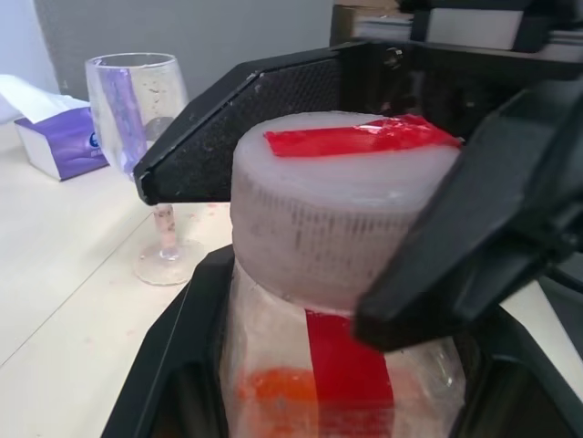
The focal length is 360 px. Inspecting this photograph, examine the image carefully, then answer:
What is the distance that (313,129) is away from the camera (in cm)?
6.7

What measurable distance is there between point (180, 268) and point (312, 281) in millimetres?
285

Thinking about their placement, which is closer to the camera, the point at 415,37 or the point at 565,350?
the point at 415,37

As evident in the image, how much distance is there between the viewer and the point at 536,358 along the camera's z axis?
0.204ft

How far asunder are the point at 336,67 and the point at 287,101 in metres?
0.021

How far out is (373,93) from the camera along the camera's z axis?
107 millimetres

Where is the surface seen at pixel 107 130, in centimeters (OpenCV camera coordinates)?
(-12.0, -5.7, 22.8)

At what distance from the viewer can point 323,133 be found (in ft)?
0.213

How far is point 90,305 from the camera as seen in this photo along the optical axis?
285 millimetres

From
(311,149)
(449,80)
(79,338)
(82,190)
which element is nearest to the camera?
(311,149)

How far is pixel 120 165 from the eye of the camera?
0.246m

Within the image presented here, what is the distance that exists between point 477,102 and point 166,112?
205mm

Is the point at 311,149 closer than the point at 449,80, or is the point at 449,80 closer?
the point at 311,149

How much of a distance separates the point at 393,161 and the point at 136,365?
0.181 feet

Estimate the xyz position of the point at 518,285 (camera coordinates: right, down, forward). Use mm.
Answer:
(32, 10, 52)

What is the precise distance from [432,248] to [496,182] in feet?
0.045

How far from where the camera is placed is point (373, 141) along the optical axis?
0.213ft

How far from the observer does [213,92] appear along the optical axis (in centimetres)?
7.6

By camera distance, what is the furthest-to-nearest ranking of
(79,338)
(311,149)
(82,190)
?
(82,190)
(79,338)
(311,149)

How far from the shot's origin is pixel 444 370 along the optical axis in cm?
6.6

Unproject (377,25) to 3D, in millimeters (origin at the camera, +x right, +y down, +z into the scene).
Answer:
(23, -55, 102)

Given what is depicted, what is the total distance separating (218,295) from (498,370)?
0.051 metres

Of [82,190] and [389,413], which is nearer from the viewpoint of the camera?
[389,413]
